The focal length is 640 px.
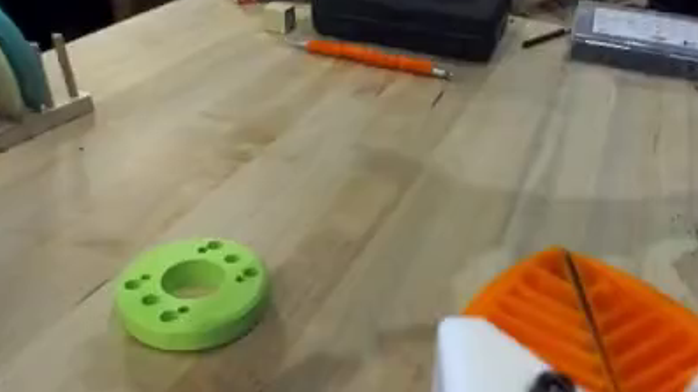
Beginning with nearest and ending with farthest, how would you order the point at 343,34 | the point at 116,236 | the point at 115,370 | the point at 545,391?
the point at 545,391
the point at 115,370
the point at 116,236
the point at 343,34

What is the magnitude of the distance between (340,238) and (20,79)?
308 millimetres

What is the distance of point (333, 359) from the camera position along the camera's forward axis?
0.37m

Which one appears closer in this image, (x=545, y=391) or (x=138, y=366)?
(x=545, y=391)

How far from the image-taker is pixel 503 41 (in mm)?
856

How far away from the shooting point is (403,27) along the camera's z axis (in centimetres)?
79.9

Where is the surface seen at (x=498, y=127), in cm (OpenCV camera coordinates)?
(15.0, -6.9, 63.5)

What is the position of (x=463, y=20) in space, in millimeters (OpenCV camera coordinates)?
(136, -208, 763)

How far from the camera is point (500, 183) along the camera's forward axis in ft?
1.79

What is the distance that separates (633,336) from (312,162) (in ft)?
1.49

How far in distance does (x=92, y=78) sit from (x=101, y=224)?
27.4cm

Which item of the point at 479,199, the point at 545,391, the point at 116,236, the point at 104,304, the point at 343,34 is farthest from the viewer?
the point at 343,34

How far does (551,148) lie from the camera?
1.976 feet

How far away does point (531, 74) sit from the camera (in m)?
0.76

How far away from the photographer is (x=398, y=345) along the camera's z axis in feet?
1.26

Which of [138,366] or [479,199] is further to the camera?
[479,199]

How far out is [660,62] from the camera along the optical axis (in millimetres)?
774

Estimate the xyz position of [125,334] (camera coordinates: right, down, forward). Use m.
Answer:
(-0.131, 0.082, 0.389)

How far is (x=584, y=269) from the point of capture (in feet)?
0.47

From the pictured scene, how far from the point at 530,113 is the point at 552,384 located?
591 mm

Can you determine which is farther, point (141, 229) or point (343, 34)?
point (343, 34)

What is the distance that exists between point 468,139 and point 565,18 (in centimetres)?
58.1

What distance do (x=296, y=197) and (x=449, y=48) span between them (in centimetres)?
36.6
